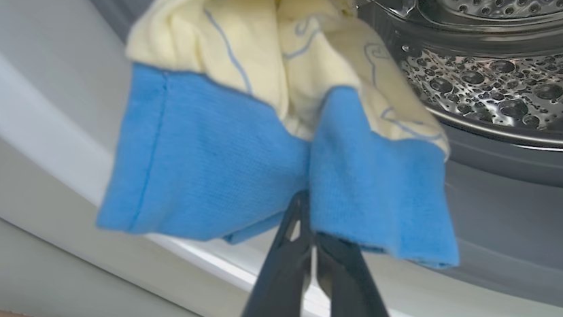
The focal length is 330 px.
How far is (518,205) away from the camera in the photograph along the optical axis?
0.436 feet

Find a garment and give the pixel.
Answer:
(260, 84)

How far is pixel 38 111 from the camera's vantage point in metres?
0.149

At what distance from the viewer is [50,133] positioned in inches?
6.10

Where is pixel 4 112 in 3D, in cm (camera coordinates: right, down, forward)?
(-11.5, -1.9, 14.5)

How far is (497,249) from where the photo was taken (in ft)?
0.403

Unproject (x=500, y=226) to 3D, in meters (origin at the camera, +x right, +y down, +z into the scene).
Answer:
(0.089, 0.028, 0.128)

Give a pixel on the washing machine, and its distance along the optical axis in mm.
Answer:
(49, 139), 156 mm

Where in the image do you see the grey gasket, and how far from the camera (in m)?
[559,233], 0.122 m

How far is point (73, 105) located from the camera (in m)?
0.146

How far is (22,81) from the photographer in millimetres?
140

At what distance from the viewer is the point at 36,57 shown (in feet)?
0.423

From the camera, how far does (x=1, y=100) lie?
5.61 inches
